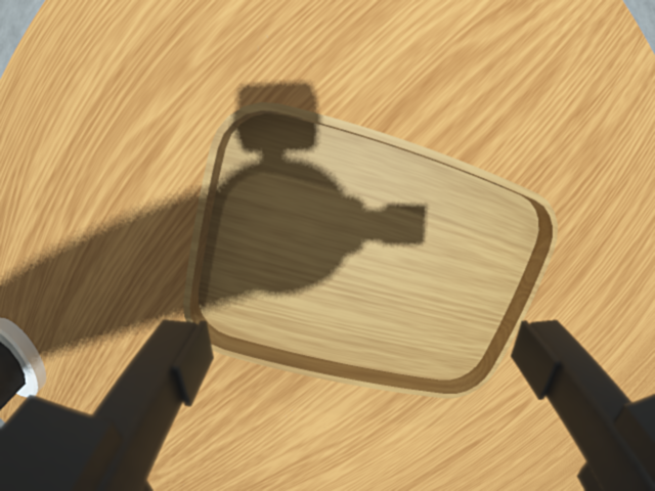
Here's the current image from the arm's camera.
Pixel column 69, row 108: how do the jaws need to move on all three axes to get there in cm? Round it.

20 centimeters to the left, 8 centimeters up and 13 centimeters forward

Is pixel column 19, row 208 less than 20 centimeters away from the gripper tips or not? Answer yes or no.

No

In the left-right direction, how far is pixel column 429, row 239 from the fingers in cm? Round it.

5 centimeters to the right

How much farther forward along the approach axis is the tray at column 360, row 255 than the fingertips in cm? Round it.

13 centimeters

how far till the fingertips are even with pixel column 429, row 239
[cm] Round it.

13 centimeters

